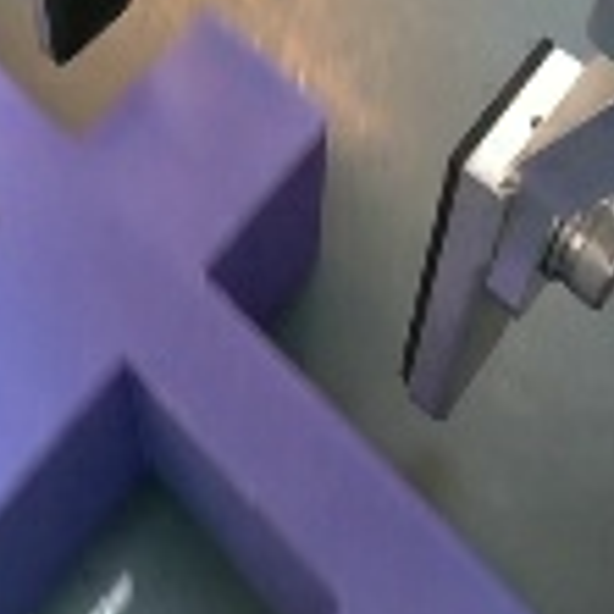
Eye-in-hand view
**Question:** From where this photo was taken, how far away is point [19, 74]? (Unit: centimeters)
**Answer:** 19.2 centimeters

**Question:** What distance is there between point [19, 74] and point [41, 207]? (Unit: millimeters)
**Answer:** 63 millimeters

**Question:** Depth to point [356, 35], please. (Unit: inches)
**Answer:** 7.9 inches

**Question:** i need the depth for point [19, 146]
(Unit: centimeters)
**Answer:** 14.5 centimeters

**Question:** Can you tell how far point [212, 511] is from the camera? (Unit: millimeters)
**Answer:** 139 millimeters

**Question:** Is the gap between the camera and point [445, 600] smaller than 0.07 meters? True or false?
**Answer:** false

